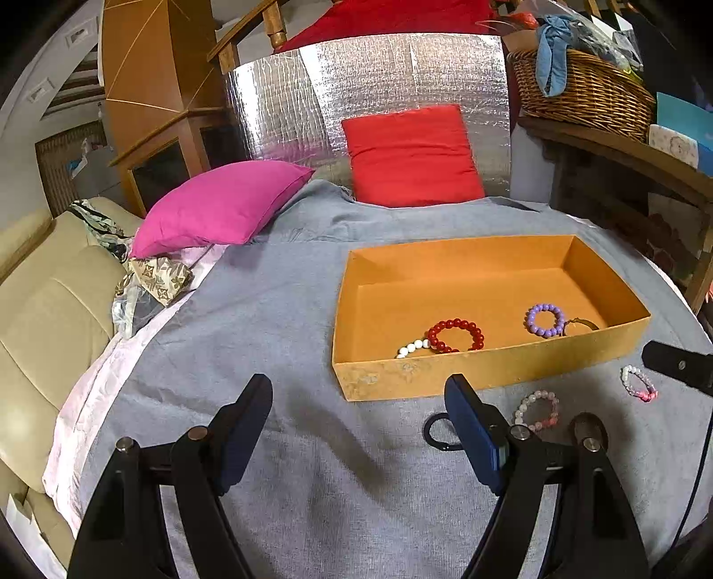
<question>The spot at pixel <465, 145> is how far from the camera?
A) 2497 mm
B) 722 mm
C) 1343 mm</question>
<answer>B) 722 mm</answer>
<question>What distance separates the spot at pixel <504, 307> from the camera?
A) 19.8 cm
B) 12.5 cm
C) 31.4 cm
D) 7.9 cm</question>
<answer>C) 31.4 cm</answer>
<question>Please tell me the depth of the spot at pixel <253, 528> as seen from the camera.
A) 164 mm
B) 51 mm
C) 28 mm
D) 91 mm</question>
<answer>A) 164 mm</answer>
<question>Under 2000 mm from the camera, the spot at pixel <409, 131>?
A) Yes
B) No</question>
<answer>A) Yes</answer>
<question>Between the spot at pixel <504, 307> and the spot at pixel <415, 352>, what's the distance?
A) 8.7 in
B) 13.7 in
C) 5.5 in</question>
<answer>C) 5.5 in</answer>
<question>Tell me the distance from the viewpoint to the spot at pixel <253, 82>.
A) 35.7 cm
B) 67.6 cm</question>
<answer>B) 67.6 cm</answer>
